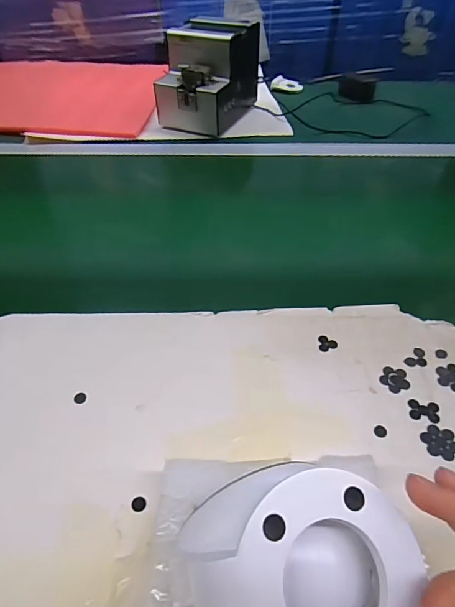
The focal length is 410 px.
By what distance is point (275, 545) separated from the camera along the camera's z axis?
0.539ft

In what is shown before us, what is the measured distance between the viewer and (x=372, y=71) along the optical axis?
104.9cm

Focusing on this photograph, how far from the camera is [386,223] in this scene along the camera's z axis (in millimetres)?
1379

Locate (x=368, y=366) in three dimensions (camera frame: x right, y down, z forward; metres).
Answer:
(0.132, 0.059, 0.382)

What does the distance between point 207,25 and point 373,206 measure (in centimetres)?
85.0

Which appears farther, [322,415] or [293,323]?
[293,323]

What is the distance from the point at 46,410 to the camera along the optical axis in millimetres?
348

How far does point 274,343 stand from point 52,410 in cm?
20.9

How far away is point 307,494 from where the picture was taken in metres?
0.18

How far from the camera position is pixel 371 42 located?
3.273 ft

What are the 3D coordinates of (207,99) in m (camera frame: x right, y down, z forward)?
(-0.035, -0.349, 0.698)

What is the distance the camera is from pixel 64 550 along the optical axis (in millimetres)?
279

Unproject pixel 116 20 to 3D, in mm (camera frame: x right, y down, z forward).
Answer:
(-264, -672, 969)

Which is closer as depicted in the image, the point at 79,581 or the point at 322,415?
the point at 79,581

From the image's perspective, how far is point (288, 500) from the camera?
0.569 feet

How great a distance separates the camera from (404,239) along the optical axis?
1.37m

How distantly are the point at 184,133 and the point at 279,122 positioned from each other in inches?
7.40

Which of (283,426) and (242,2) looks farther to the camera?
(242,2)

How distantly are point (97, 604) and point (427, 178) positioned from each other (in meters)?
1.33

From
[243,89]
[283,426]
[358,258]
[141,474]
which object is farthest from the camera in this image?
[358,258]

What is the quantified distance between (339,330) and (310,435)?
4.58 inches

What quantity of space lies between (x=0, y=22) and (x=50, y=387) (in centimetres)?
100.2

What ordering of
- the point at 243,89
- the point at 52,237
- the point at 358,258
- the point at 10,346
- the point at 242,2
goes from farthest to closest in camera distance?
the point at 358,258
the point at 52,237
the point at 242,2
the point at 243,89
the point at 10,346
